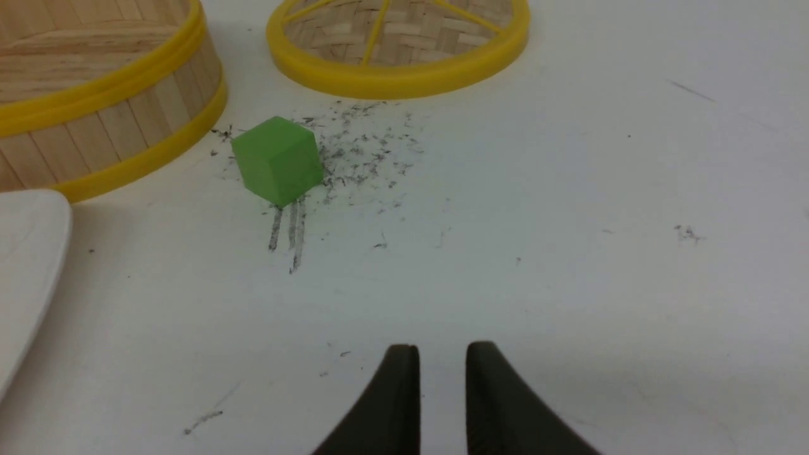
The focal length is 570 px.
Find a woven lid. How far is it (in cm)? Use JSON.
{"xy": [431, 30], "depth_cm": 43.5}
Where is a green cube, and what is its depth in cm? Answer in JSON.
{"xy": [276, 155], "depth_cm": 31.7}
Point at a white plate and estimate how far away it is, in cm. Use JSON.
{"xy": [35, 210], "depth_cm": 31.3}
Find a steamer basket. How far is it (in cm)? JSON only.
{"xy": [114, 92], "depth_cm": 33.0}
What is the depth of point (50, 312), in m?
0.29
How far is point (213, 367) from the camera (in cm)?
25.7
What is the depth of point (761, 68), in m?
0.41
